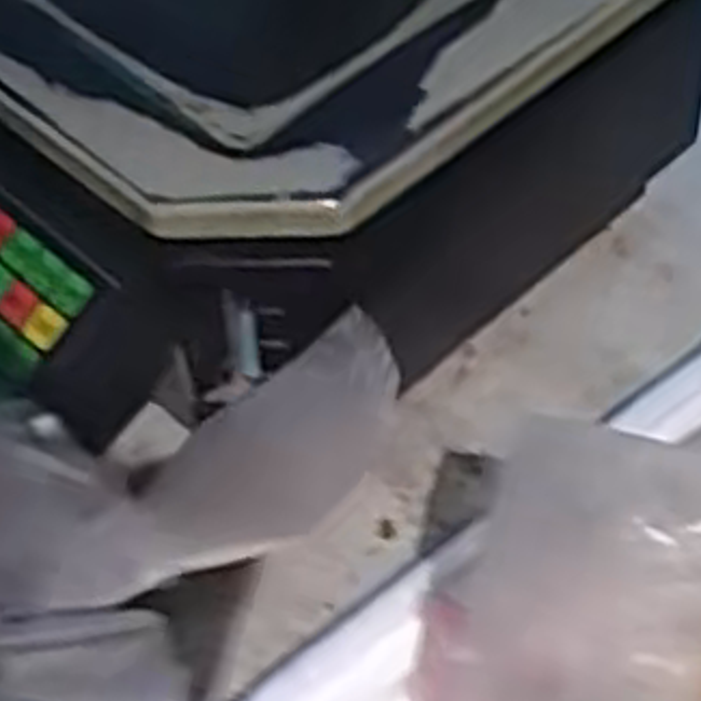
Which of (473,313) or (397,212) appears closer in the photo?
(397,212)

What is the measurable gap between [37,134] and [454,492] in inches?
9.38

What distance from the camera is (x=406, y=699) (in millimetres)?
564

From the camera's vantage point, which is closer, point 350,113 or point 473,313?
point 350,113

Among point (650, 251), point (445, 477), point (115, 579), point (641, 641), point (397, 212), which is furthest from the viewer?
point (650, 251)

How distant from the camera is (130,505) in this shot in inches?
15.33

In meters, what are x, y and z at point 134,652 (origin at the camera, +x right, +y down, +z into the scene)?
(-0.057, 0.080, 0.394)

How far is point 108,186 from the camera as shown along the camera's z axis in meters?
0.558

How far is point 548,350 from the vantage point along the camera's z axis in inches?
27.82

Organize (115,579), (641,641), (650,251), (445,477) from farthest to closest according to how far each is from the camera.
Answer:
(650,251) > (445,477) > (641,641) > (115,579)

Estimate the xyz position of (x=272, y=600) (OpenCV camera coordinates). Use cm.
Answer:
(-3.3, 10.5, 62.5)

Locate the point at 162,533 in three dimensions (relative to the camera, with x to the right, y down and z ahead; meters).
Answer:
(-0.050, 0.049, 0.394)

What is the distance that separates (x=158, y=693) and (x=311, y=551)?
0.242 meters

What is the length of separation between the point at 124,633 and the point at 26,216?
247 mm

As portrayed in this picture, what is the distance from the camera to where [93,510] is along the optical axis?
382 mm

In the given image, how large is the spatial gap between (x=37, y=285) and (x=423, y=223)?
0.517 feet

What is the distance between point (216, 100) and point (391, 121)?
0.071 meters

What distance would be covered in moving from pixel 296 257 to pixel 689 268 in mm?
252

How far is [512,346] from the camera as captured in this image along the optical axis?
70.6 centimetres

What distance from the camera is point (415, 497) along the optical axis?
65.4 centimetres

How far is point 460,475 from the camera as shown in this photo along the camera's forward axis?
0.660 meters

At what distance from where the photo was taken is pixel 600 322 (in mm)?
714

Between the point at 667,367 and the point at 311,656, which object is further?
the point at 667,367
